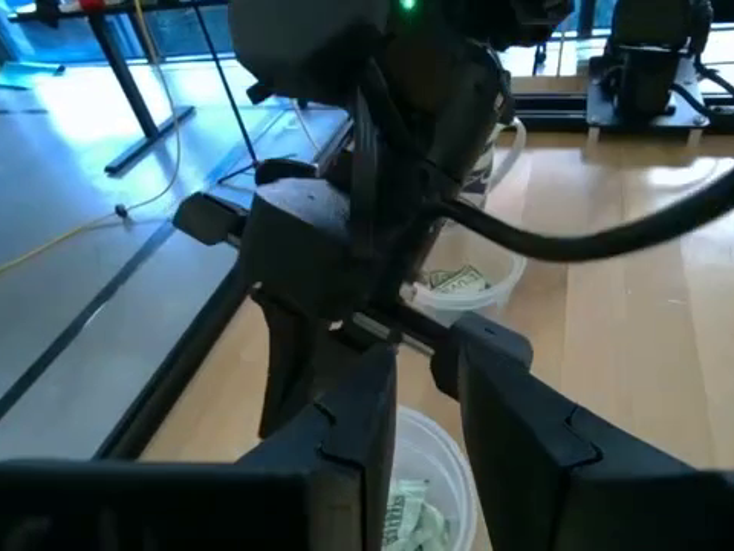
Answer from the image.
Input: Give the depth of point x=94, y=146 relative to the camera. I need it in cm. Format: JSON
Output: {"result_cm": 296}
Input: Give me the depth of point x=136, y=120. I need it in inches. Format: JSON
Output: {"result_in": 124}
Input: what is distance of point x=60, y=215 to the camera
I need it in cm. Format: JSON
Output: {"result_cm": 239}
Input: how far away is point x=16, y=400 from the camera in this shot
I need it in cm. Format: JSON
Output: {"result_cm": 155}
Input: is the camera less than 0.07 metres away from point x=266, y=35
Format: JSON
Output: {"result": false}
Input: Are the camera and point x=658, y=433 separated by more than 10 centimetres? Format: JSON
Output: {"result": true}
